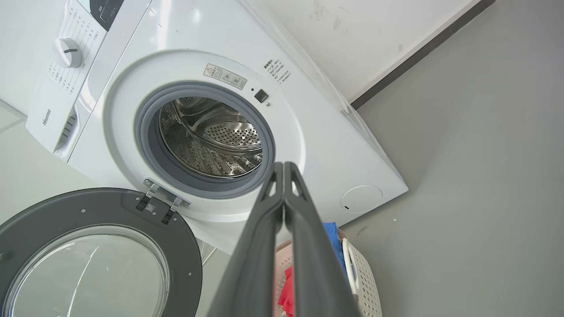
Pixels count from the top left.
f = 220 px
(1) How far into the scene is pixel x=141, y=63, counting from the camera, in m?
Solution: 0.417 m
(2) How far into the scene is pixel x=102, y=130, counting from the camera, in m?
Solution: 0.496 m
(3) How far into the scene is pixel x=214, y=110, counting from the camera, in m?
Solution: 0.873 m
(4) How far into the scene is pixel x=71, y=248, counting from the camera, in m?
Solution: 0.449 m
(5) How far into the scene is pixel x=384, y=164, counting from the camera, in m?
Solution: 0.531 m
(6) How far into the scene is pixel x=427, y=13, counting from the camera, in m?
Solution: 0.833 m
